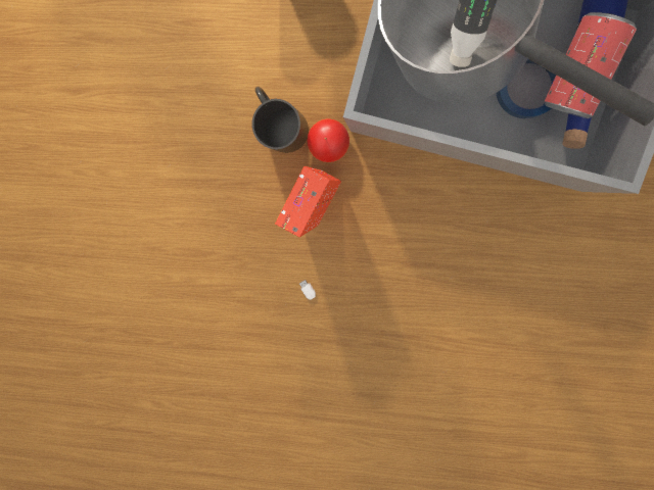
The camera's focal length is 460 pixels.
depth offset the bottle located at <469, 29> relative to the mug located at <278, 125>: -8.1in
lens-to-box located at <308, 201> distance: 24.6in
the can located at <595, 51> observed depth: 23.2in
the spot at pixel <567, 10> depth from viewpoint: 28.7in
